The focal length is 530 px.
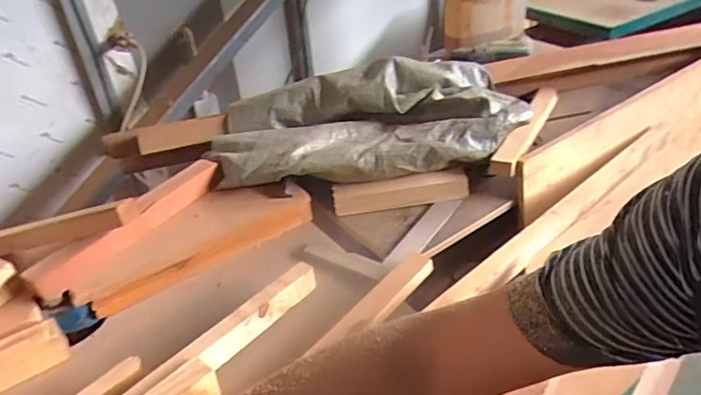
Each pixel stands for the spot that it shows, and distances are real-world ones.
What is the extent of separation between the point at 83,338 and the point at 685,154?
4.497 ft

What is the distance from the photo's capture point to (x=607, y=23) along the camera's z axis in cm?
201.9

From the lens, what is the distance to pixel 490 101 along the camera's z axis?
3.453 feet

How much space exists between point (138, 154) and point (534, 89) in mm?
918

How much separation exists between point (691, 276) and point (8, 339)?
80.3cm

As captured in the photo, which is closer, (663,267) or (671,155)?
(663,267)

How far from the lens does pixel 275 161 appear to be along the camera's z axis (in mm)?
947

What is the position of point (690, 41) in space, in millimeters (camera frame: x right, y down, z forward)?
(825, -379, 1278)

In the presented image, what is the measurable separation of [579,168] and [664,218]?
81.1 centimetres

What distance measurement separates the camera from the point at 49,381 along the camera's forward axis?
714 millimetres

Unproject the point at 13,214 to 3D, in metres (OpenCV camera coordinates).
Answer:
(-1.149, 0.056, 1.794)

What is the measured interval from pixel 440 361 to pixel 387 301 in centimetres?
37.2

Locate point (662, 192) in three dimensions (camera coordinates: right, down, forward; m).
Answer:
(0.171, -0.003, 0.288)

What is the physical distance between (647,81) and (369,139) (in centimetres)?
74.0

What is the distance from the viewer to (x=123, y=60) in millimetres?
1776

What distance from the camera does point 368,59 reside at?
101.32 inches

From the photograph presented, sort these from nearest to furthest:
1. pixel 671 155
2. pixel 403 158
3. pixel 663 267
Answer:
pixel 663 267, pixel 403 158, pixel 671 155

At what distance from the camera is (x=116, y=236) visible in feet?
2.592

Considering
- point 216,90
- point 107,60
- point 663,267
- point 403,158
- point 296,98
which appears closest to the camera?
point 663,267

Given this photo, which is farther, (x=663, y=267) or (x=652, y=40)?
(x=652, y=40)

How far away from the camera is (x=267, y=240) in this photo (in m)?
0.910

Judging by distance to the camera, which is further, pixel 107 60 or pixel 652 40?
pixel 107 60

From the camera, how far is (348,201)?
95.4 centimetres
